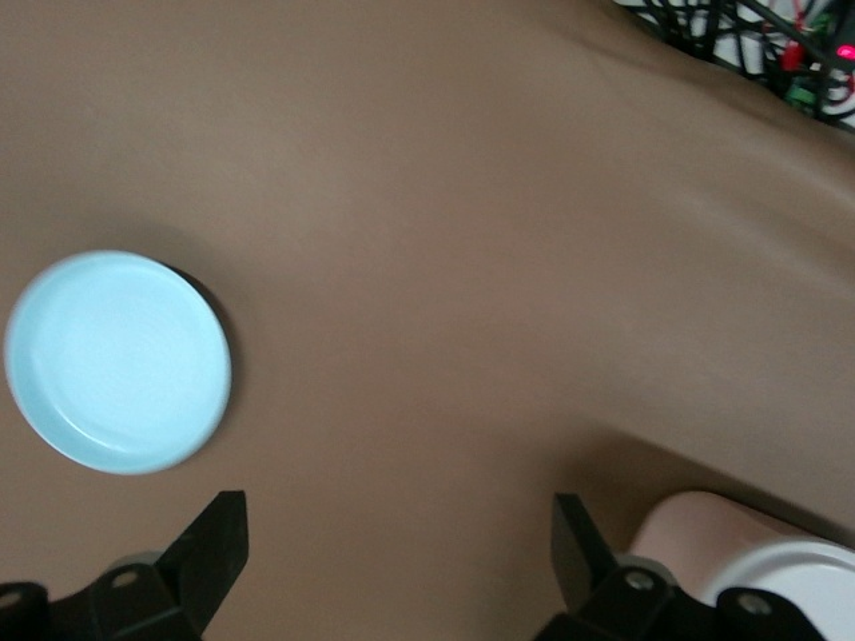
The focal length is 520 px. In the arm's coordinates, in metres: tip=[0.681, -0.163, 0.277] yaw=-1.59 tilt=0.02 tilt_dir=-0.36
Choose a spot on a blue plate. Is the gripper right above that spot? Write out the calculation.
Blue plate: pixel (120, 366)
Going straight down, the gripper lands at: (418, 374)
Offset right in the picture ≈ -0.255 m
Offset up in the picture ≈ 0.012 m
Picture right, in the arm's axes = (cos(yaw), sin(yaw)) = (cos(-1.59), sin(-1.59)) = (-0.019, -1.000)
Picture up, in the arm's axes = (-sin(yaw), cos(yaw)) = (1.000, -0.019)
Move = offset right * picture right + offset up * picture up = -0.255 * (-0.019, -1.000) + 0.012 * (1.000, -0.019) = (0.017, 0.255) m
Target = tip + move = (0.681, -0.163) + (0.017, 0.255) = (0.698, 0.092) m
Distance to move = sqrt(0.017^2 + 0.255^2) = 0.256 m
Lined up (within 0.02 m)? 0.256 >= 0.02, so no
